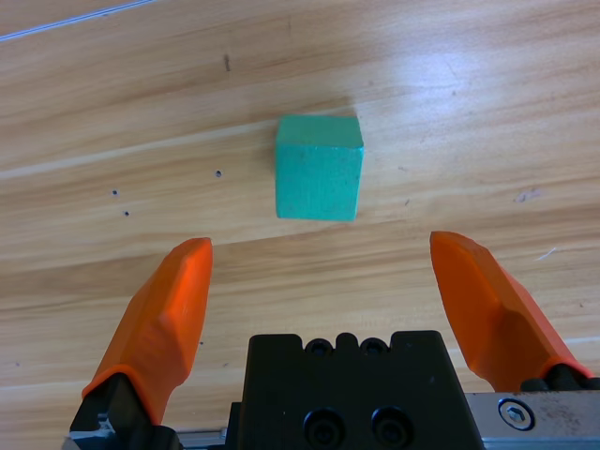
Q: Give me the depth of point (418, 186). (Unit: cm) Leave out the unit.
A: 21.9
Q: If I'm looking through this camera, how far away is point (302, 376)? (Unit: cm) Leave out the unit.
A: 6.8
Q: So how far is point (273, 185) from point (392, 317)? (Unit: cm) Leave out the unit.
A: 14.5
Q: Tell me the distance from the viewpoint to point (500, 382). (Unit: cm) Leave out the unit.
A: 9.7
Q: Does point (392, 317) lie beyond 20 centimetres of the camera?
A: yes
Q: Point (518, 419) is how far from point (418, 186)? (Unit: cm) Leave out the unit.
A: 16.7
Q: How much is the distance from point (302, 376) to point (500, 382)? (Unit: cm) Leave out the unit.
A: 6.2
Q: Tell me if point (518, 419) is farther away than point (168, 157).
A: no
